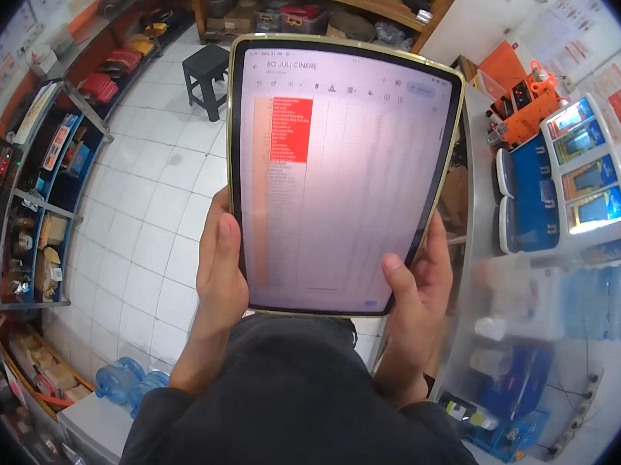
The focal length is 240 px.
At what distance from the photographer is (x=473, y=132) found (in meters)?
0.947

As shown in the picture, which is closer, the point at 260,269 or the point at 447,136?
the point at 447,136

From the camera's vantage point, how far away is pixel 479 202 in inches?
33.83

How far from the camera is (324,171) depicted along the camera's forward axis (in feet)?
0.550

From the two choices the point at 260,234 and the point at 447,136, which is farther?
the point at 260,234

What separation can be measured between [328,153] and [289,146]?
0.027 metres

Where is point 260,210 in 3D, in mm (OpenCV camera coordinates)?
(-40, -17, 185)

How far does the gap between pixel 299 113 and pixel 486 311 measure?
1.008m

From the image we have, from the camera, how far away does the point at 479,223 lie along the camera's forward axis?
832 mm

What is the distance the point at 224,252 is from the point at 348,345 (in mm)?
291

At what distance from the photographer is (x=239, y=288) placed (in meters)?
0.193

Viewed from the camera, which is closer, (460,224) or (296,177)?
(296,177)

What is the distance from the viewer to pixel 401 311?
0.593ft

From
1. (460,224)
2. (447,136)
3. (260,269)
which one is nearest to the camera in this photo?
(447,136)

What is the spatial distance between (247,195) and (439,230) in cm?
16.3

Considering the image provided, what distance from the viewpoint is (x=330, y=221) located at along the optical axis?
0.622 feet

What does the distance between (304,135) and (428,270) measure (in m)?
0.156

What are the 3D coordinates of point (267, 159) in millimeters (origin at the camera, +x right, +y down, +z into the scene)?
(-31, -52, 163)

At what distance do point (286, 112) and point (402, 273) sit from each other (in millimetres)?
148

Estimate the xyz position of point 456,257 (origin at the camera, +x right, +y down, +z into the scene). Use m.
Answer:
(0.936, 0.168, 1.323)

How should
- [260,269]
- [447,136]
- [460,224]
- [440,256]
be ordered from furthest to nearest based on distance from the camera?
[460,224], [260,269], [440,256], [447,136]

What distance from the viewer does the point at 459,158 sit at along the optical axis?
5.050 ft

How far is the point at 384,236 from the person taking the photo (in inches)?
7.75
